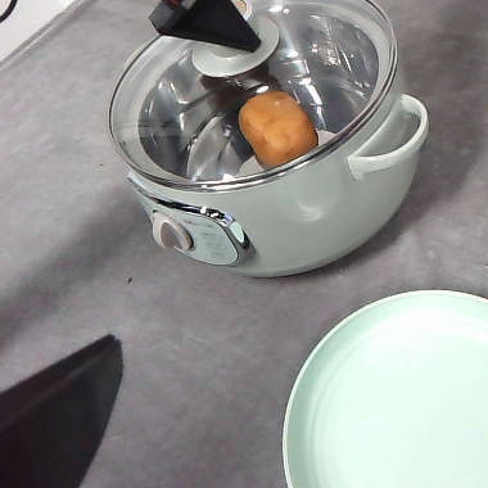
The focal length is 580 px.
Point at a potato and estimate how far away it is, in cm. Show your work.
Location: (278, 127)
Edge pixels: (246, 143), (304, 109)
Span in pixels = √((304 − 246)² + (143 − 109)²) = 67 px
Physical span ≈ 5.9 cm
Depth = focal length × physical span ÷ span in pixels = 580 × 5.9 ÷ 67 = 51.1 cm
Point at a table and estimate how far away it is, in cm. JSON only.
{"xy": [61, 239], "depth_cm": 60.2}
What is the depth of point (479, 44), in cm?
63.2
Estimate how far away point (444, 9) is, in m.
0.68
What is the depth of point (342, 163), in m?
0.41
